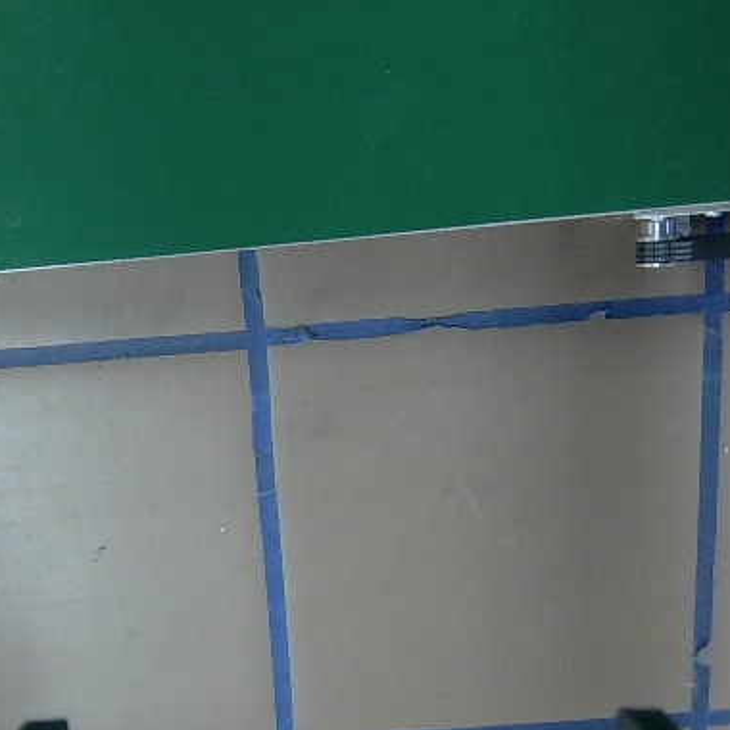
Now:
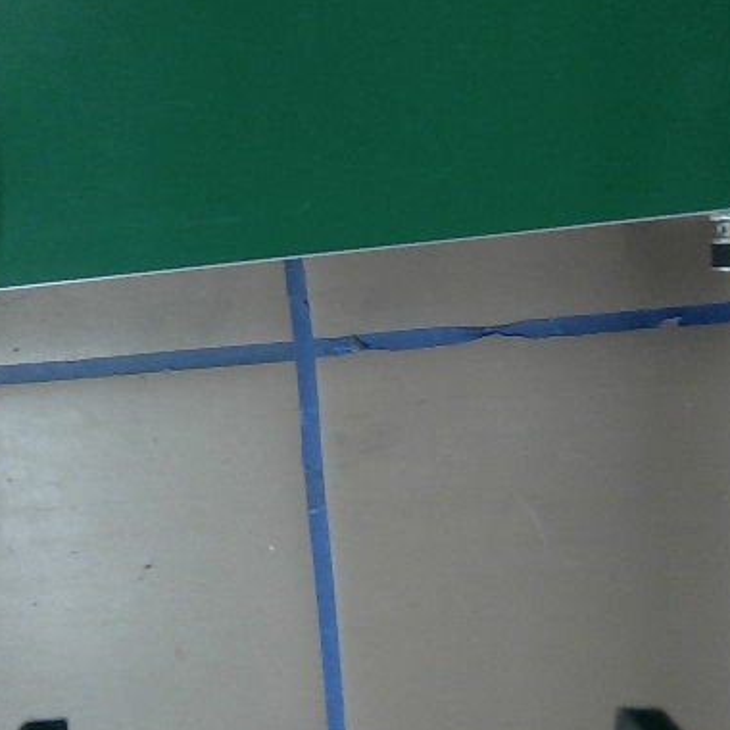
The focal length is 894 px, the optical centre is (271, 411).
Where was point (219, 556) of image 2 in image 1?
[173, 538]
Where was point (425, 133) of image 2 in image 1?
[373, 133]
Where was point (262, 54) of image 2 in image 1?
[220, 54]
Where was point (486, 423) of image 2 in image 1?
[428, 410]
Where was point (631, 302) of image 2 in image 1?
[562, 296]
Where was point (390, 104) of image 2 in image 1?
[341, 105]
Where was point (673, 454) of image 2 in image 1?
[600, 439]
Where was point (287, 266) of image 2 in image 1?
[240, 257]
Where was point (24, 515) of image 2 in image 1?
out of view
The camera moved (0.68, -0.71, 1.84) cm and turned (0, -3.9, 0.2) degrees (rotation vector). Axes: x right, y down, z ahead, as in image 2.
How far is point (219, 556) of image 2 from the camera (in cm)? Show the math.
Same point in image 1: (173, 538)
Lens distortion: small
Without the rotation = (173, 538) rotated by (0, 3.9, -0.2) degrees = (235, 538)
Parallax in y = 538 - 556 = -18 px
Pixels from centre = 538 - 411 = 127 px
Depth = (focal length · move down - pixels from centre · move ahead) / parallax = (894 · (-0.71) - 127 · 1.84) / (-18) = (-634.74 - 233.68) / (-18) = -868.42 / (-18) = 48.2 cm
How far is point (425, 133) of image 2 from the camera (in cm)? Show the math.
Same point in image 1: (373, 133)
Lens distortion: small
Without the rotation = (373, 133) rotated by (0, 3.9, -0.2) degrees = (434, 130)
Parallax in x = 434 - 425 = 9 px, too small to triangulate
Estimated depth ≈ 35.2 cm
